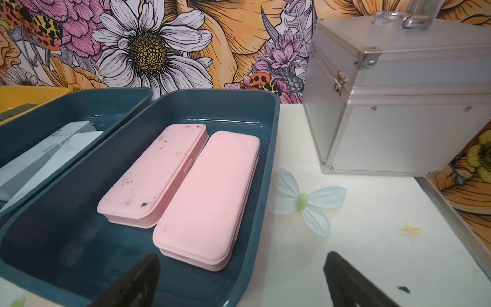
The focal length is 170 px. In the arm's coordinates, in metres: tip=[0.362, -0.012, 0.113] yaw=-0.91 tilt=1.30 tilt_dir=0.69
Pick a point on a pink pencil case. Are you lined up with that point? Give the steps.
Pink pencil case: at (133, 204)
Going straight down, the gripper lands at: (246, 280)
Gap right in the image ≈ -0.144 m
Gap up in the image ≈ 0.088 m
Image right, in the arm's axes = (cos(yaw), sin(yaw)) = (cos(-0.91), sin(-0.91)) = (0.614, -0.790)
Image up, in the arm's axes = (-sin(yaw), cos(yaw)) = (0.790, 0.614)
Move = gap right · image right + gap up · image up = -0.144 · (0.614, -0.790) + 0.088 · (0.790, 0.614) = (-0.019, 0.168) m
Target = tip + move = (0.362, -0.012) + (-0.019, 0.168) = (0.343, 0.156) m
Length of the move = √((-0.019)² + 0.168²) = 0.169 m
Lined up (within 0.02 m)? 0.169 ≥ 0.02, so no
